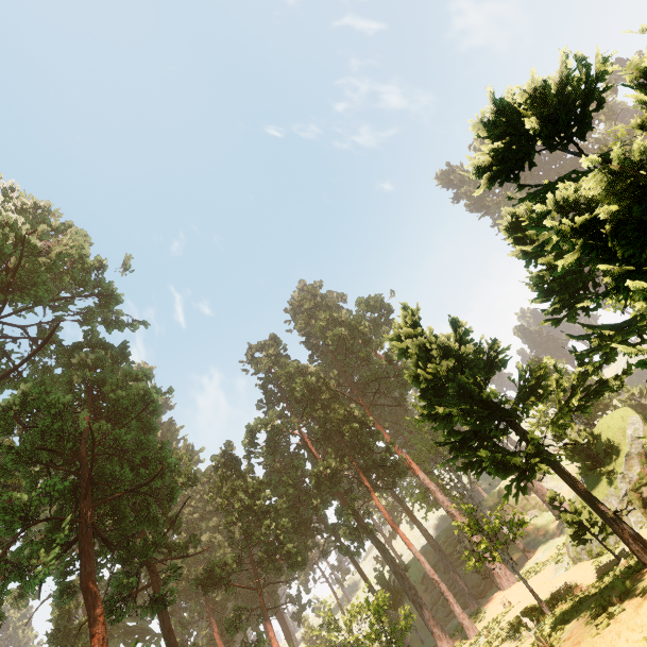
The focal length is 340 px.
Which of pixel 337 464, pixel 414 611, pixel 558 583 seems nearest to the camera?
pixel 558 583

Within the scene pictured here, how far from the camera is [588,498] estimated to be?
10.5m

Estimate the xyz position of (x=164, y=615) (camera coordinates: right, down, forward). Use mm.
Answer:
(-9378, 17228, 20338)

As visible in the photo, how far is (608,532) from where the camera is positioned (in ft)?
52.4

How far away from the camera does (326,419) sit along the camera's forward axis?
35707 mm

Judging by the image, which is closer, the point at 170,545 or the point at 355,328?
the point at 170,545

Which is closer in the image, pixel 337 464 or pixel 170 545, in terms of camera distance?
pixel 170 545

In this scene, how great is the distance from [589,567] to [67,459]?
3286 cm

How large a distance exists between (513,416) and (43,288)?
29.4 m

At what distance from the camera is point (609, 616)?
7.80 m

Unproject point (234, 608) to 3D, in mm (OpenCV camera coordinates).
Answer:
(-6760, 21644, 26213)

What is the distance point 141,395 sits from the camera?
22.5 metres

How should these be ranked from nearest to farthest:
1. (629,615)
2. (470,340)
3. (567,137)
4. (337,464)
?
1. (567,137)
2. (629,615)
3. (470,340)
4. (337,464)

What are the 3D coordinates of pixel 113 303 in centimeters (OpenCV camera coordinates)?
(-1805, -173, 2918)

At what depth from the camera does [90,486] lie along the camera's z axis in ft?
67.8

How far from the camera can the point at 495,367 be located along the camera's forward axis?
13559mm

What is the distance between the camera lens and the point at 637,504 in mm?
18792

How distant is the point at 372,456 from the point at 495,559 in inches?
711

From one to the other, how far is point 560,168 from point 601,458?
73089 mm

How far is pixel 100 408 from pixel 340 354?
3108cm

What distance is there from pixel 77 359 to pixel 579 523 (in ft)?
107

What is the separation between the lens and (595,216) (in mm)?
2875
